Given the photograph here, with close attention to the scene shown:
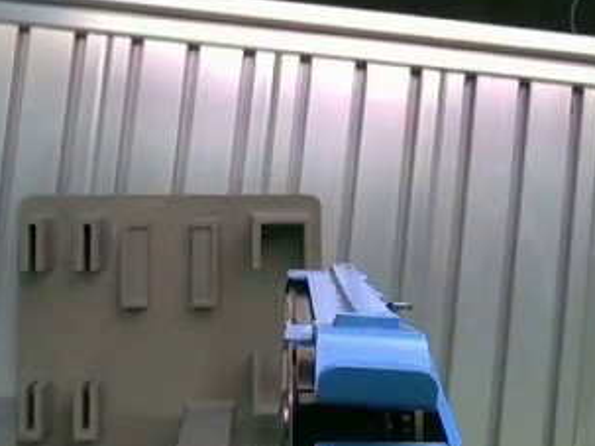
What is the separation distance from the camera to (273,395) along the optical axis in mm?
520

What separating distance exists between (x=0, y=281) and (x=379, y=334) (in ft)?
1.549

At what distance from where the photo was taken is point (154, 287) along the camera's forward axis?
21.14 inches

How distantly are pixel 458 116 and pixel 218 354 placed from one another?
237mm

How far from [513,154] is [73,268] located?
12.53 inches

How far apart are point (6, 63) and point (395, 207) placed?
0.291 m

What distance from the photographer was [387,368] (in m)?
0.111

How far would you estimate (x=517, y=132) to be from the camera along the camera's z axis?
0.554m

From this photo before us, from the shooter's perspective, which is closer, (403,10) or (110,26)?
(110,26)

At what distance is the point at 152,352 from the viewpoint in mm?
539

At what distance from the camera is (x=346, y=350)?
0.384 ft

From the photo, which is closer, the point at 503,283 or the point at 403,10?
the point at 503,283

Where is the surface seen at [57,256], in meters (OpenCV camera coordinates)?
(-0.162, 0.022, 0.532)

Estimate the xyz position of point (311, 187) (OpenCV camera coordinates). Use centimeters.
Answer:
(1.0, -2.5, 54.8)

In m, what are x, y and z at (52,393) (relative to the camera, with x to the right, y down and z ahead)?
(-0.166, 0.115, 0.537)

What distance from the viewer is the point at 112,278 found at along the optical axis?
1.755 feet

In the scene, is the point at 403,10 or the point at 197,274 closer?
the point at 197,274

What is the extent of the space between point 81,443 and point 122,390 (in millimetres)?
45

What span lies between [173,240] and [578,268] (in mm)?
288

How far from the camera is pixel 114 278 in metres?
0.535

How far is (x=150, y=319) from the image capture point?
0.538m
